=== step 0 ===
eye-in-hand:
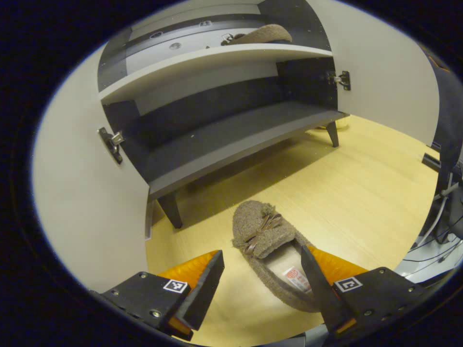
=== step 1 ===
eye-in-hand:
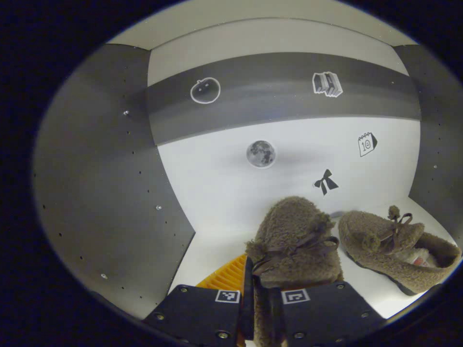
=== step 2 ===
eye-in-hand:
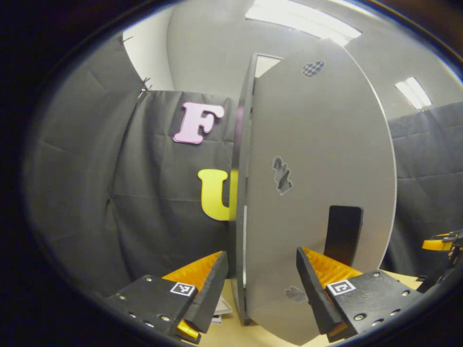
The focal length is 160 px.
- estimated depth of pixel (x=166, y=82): 171.4 centimeters
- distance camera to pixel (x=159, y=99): 88.3 centimeters
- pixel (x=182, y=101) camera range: 92.7 centimeters
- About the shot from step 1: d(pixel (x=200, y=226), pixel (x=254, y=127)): 22.8 centimeters
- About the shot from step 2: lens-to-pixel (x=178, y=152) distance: 86.8 centimeters
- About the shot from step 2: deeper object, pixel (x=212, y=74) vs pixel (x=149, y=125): Pixel (x=212, y=74)
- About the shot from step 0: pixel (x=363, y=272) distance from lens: 5.3 centimeters
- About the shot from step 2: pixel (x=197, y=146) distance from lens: 90.6 centimeters
